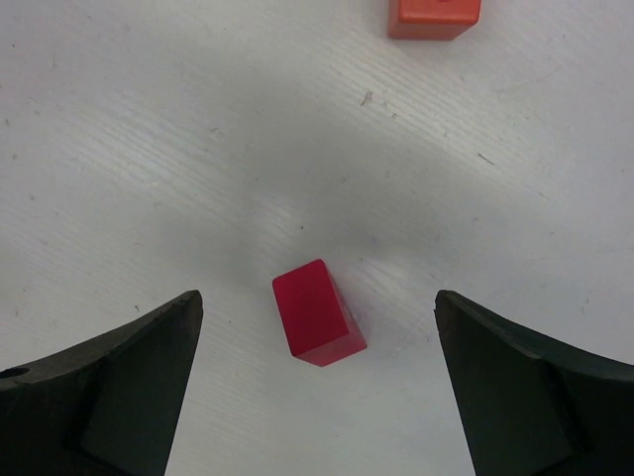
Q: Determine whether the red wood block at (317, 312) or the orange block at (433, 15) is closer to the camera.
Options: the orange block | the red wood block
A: the orange block
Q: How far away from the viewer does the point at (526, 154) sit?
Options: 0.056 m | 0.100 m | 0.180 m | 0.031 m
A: 0.180 m
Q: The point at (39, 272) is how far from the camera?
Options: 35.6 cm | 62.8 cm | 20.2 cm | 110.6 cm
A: 20.2 cm
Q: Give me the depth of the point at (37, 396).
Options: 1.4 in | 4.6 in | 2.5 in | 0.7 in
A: 2.5 in
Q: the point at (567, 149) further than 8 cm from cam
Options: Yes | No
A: Yes
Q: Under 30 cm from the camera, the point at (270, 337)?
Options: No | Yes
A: Yes
